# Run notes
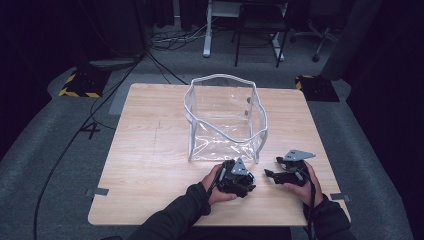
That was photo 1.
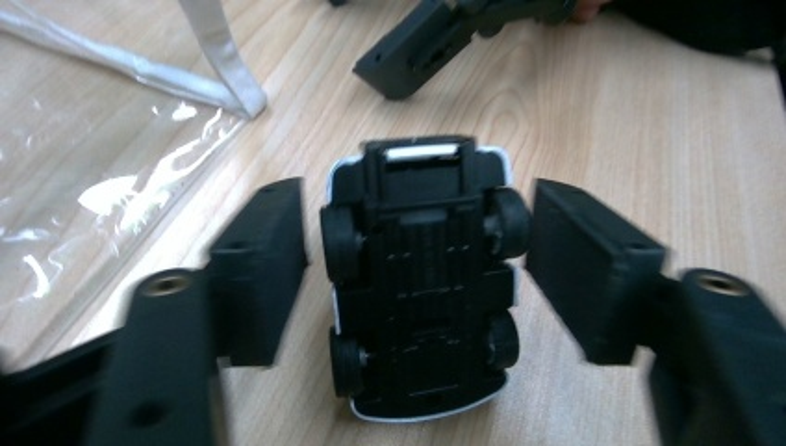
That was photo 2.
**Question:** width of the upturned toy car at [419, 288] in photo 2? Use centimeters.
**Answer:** 3.8

